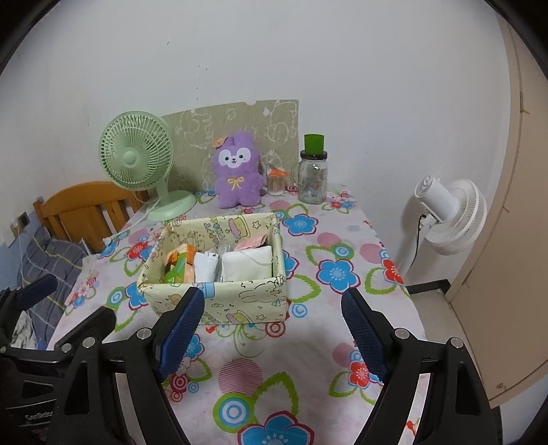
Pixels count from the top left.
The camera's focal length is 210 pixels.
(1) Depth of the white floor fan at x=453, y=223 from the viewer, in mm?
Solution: Approximately 492 mm.
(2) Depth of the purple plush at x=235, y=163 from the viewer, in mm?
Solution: Approximately 542 mm.
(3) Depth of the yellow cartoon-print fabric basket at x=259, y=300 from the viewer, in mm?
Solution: Approximately 251 mm.
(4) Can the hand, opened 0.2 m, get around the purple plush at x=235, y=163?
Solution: Yes.
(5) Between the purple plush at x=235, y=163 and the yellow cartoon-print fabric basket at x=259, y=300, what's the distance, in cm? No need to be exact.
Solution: I get 41 cm.
